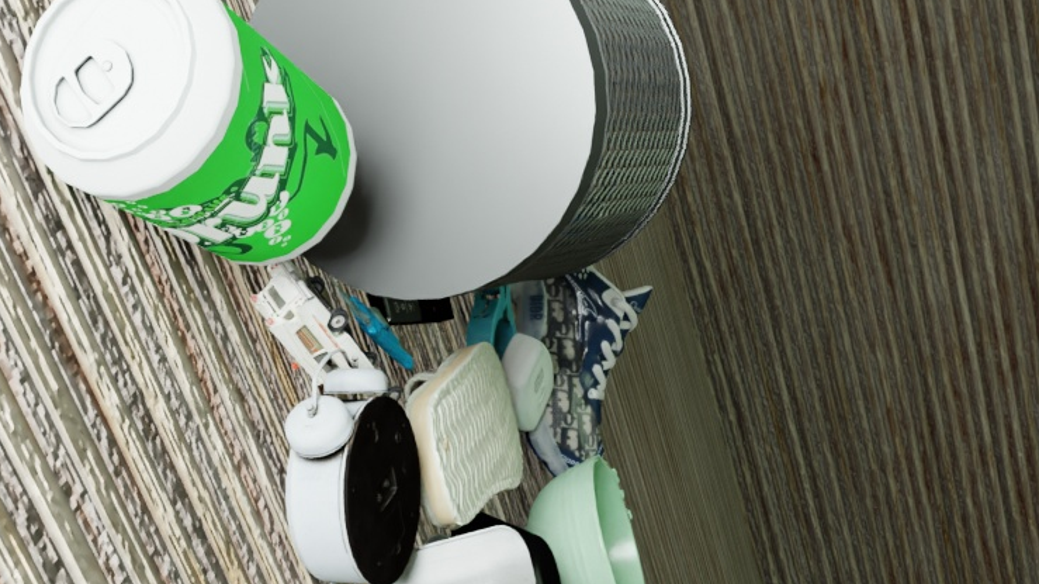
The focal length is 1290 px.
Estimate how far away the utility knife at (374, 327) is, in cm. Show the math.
Opposite edges: (346, 292), (409, 371)
Real size parallel to the image plane ≈ 5.7 cm
Size in the image = √((409 − 346)² + (371 − 292)²) = 101 px
Depth = focal length × real size / size in the image = 1290 × 5.7 / 101 = 72.8 cm
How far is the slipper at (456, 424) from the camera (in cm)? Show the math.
Opposite edges: (448, 356), (480, 512)
Real size parallel to the image plane ≈ 10.2 cm
Size in the image = √((480 − 448)² + (512 − 356)²) = 159 px
Depth = focal length × real size / size in the image = 1290 × 10.2 / 159 = 82.8 cm
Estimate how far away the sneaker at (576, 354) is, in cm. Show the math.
Opposite edges: (576, 270), (574, 467)
Real size parallel to the image plane ≈ 17.2 cm
Size in the image = √((576 − 574)² + (467 − 270)²) = 197 px
Depth = focal length × real size / size in the image = 1290 × 17.2 / 197 = 112.6 cm
